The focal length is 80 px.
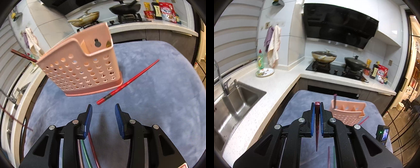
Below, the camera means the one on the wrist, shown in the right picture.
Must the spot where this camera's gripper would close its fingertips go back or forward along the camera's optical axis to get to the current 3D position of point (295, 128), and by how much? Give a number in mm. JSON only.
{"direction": "back", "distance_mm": 68}

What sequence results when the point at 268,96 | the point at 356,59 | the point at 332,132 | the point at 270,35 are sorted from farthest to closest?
the point at 356,59 → the point at 270,35 → the point at 268,96 → the point at 332,132

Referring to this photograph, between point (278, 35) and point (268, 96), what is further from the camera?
point (278, 35)

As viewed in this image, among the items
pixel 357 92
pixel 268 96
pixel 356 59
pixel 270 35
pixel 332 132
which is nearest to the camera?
pixel 332 132

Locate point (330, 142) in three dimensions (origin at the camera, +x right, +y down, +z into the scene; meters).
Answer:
(0.063, 0.267, 0.288)

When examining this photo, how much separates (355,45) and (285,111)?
1190mm

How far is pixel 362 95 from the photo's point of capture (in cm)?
79.8

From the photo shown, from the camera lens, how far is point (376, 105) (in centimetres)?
84.2

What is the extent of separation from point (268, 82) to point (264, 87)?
8.0 centimetres

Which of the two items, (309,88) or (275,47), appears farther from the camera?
(309,88)

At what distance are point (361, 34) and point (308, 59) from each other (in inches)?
35.81

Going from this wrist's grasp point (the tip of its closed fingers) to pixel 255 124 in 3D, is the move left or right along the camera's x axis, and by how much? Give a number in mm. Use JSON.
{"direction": "left", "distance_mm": 270}

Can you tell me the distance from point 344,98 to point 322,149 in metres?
0.425

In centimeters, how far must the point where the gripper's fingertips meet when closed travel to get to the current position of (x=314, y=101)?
39.9

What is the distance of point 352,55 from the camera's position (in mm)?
1134

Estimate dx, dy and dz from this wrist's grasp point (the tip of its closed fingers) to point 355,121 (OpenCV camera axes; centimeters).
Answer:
(19.6, 15.6, 20.4)

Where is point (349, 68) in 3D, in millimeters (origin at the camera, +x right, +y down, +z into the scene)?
(444, -212, 1025)

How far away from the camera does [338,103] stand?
0.348 meters

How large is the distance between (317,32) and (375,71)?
39.21 inches

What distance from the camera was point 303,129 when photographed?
6.7cm

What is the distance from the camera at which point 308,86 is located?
82.8 centimetres

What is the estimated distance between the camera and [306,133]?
64 mm

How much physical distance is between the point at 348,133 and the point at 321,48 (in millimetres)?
1253

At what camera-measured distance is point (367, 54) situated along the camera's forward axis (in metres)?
1.073

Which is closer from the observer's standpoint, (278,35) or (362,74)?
(278,35)

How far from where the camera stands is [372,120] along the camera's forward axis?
40.6cm

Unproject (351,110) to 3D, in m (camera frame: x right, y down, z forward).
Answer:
(0.174, 0.138, 0.365)
